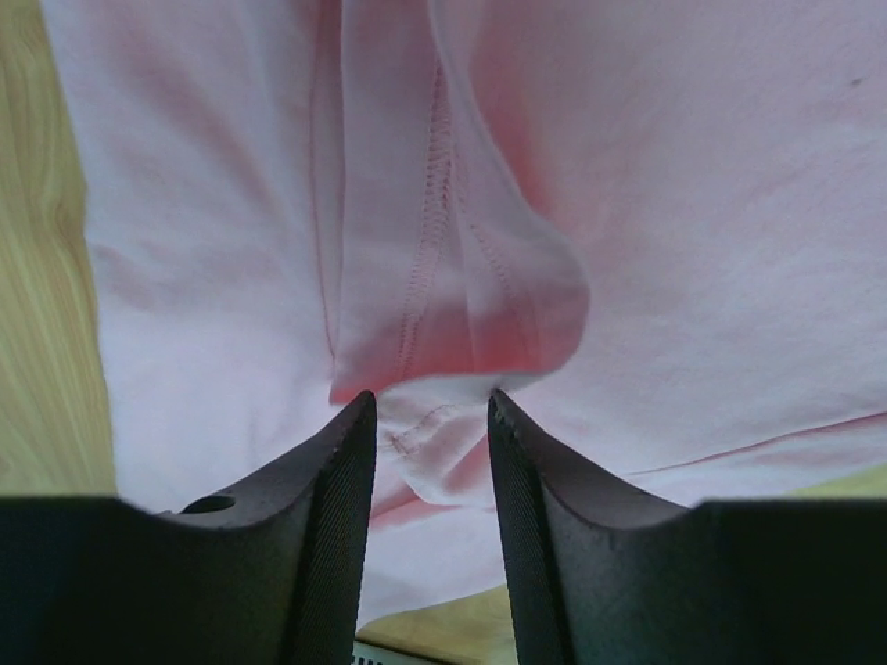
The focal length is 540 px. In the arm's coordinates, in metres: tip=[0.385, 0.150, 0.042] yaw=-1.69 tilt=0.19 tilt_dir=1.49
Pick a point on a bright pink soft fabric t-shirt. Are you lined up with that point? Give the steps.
Bright pink soft fabric t-shirt: at (599, 208)
Where the gripper would land: (443, 360)
Error right in the image: about 0.034 m
Error up in the image: about 0.054 m
Image right, in the arm's axes = (cos(yaw), sin(yaw)) = (cos(-1.69), sin(-1.69)) = (-0.119, -0.993)
Image up, in the arm's axes = (-sin(yaw), cos(yaw)) = (0.993, -0.119)
Move = error right * image right + error up * image up = 0.034 * (-0.119, -0.993) + 0.054 * (0.993, -0.119) = (0.050, -0.040) m
New position = tip + move = (0.385, 0.150) + (0.050, -0.040) = (0.435, 0.110) m
Length of the move = sqrt(0.050^2 + (-0.040)^2) = 0.064 m
Lined up (within 0.02 m)? 0.064 >= 0.02, so no
